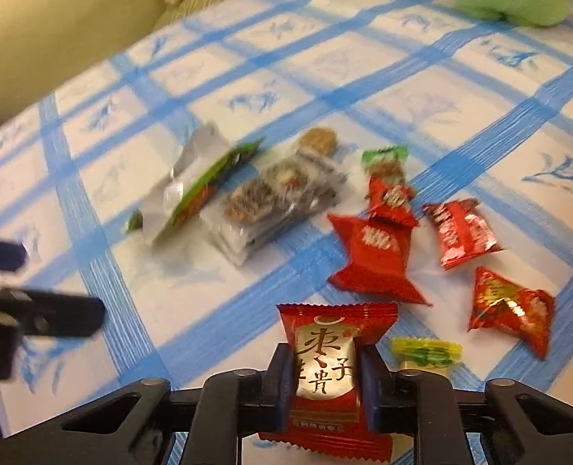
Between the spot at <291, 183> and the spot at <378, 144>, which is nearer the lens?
The spot at <291, 183> is nearer the lens.

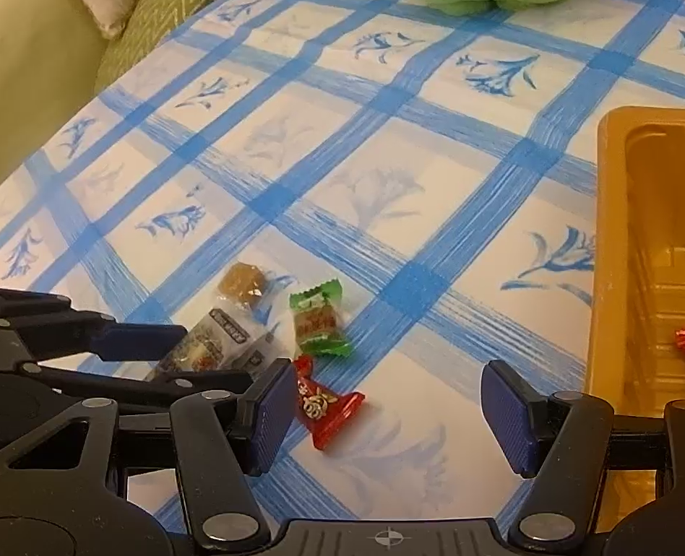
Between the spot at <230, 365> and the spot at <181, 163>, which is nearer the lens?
The spot at <230, 365> is nearer the lens.

